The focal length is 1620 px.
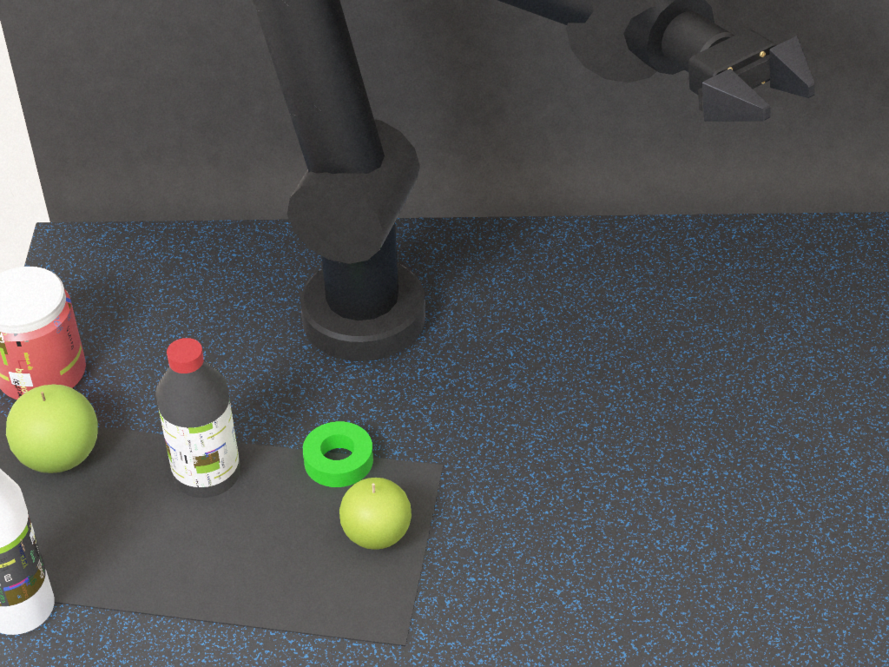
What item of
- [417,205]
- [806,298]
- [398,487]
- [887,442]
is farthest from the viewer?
[417,205]

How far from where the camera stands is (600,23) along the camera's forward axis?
55.50 inches

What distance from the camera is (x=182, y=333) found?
163.3 cm

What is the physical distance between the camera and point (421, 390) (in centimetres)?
157.1

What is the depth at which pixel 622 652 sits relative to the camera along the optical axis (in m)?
1.35

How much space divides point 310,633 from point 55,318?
1.294 feet

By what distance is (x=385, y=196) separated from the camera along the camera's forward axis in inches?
58.24

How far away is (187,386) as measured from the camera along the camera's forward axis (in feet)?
4.57

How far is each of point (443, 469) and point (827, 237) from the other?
0.52m

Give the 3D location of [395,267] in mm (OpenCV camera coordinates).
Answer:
(-48, -65, 1579)

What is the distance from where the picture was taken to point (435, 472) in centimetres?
149.4

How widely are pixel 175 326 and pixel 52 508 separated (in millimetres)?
252

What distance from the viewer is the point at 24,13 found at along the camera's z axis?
5.459 ft

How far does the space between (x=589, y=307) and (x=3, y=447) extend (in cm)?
59.2

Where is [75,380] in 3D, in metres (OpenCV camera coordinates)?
(-0.359, 0.046, 1.572)

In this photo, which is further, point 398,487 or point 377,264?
point 377,264

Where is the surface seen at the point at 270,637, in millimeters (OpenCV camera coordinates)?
(-147, 257, 1369)

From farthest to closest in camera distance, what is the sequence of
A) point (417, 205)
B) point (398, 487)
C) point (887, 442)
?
point (417, 205), point (887, 442), point (398, 487)

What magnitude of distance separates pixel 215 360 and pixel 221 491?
0.17 meters

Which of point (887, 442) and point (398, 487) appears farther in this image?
point (887, 442)

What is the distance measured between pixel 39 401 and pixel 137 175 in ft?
1.40

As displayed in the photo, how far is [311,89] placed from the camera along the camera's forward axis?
140.9 centimetres

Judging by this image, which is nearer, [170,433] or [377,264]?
[170,433]
